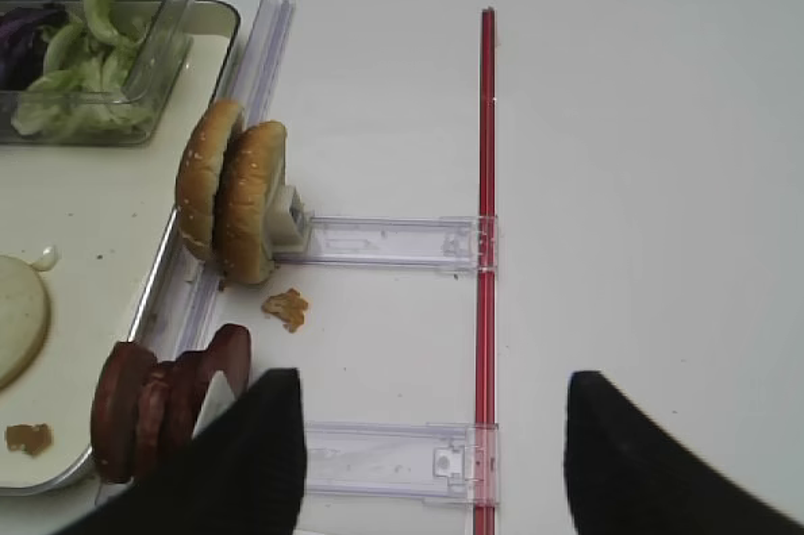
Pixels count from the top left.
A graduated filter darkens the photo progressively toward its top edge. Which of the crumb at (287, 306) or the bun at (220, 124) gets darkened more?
the bun

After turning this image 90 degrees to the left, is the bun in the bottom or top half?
bottom

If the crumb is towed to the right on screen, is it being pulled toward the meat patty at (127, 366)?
no

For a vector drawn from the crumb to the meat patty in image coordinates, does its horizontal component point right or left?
left

